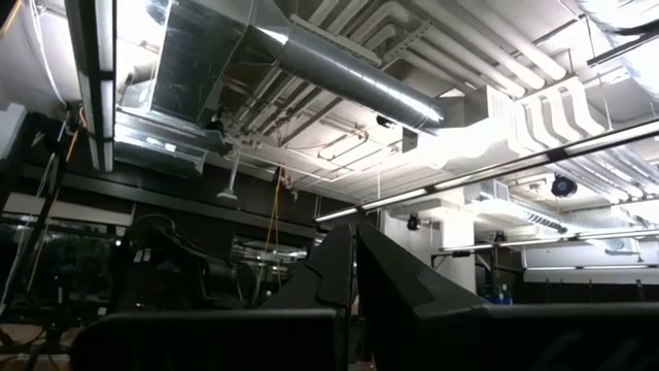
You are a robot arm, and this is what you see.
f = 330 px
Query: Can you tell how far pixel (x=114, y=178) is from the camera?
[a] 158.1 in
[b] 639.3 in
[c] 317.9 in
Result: a
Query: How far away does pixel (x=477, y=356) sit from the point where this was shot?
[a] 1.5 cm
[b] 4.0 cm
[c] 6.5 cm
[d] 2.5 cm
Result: b
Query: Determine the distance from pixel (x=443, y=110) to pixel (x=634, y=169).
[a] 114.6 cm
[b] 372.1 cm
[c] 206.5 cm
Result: c
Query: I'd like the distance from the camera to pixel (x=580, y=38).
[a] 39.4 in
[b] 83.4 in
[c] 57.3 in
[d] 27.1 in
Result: b
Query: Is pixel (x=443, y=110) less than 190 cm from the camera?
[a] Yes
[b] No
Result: b
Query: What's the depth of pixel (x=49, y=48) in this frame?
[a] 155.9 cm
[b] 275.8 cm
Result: b
